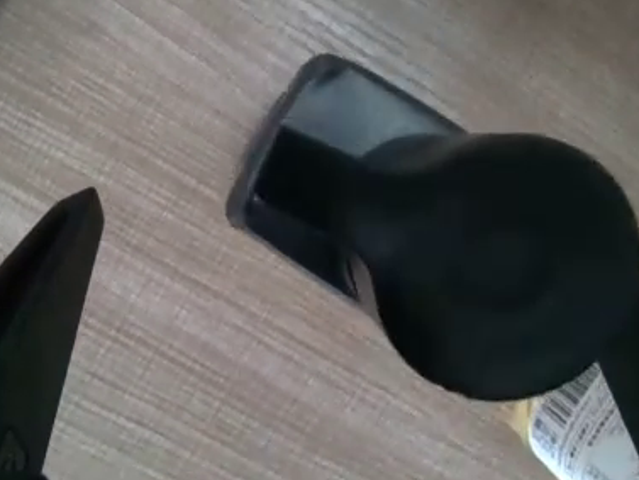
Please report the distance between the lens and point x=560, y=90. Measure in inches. 7.7 in
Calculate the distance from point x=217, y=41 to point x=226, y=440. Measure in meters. 0.138 m
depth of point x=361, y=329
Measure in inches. 7.8 in
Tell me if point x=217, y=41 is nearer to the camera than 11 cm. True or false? false
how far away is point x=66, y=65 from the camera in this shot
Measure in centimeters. 16.7 cm
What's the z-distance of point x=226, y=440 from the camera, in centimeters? 19.8 cm
